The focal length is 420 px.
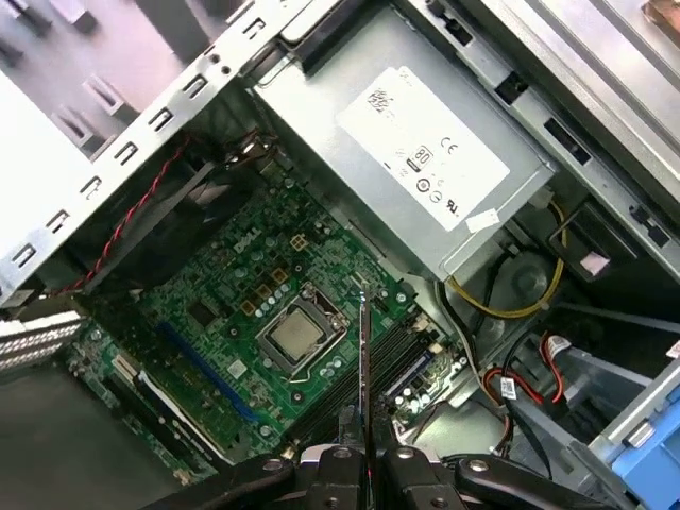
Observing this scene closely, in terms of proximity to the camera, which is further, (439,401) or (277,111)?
(439,401)

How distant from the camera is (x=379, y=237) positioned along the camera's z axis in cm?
29.1

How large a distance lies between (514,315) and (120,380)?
317 mm

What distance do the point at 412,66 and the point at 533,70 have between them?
0.181 ft

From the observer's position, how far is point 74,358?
0.35 m

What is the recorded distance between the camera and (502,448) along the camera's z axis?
308mm

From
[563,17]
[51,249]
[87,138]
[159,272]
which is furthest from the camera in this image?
[563,17]

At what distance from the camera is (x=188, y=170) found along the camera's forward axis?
0.21 meters

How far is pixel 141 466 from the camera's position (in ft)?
1.08

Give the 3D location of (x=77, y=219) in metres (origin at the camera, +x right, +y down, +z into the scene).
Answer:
(-0.119, -0.019, 0.190)

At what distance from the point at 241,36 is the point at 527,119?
137 millimetres

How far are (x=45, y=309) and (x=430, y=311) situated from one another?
0.28 metres

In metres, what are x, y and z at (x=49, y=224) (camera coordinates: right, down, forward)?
(-0.132, -0.016, 0.190)

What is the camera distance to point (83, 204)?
0.624ft

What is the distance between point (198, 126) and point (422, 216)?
0.12 m

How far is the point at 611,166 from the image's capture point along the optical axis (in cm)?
19.3

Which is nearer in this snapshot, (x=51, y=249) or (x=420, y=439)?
(x=51, y=249)

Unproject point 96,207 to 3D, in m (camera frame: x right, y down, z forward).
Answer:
(-0.110, -0.024, 0.190)

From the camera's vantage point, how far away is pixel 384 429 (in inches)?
5.47

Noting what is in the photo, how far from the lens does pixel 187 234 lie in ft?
0.84

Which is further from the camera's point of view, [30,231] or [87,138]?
[87,138]

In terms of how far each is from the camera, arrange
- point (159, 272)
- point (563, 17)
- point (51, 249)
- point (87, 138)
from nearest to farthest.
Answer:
1. point (51, 249)
2. point (159, 272)
3. point (87, 138)
4. point (563, 17)

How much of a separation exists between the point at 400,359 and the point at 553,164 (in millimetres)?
194
